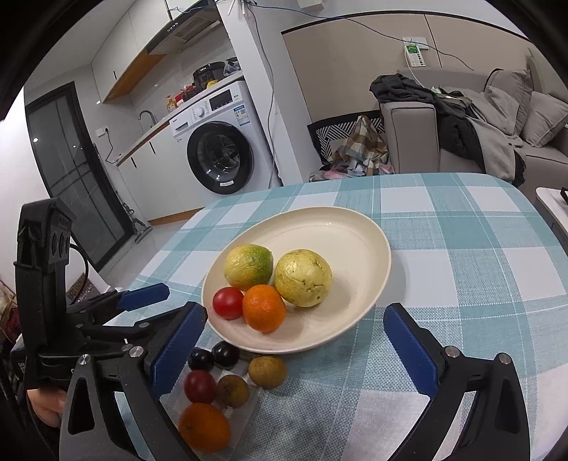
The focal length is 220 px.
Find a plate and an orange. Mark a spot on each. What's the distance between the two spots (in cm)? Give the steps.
Plate: at (355, 248), depth ≈ 22.7 cm
Orange: at (263, 304), depth ≈ 16.2 cm
Offset in the image plane ≈ 9.9 cm
Depth offset = 22.7 − 16.2 = 6.5 cm
Distance = √(offset in the image plane² + depth offset²) = √(9.9² + 6.5²) = 11.8 cm
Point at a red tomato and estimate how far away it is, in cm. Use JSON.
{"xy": [227, 300], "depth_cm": 19.3}
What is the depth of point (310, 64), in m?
1.114
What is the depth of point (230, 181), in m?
1.240
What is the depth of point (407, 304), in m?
0.164
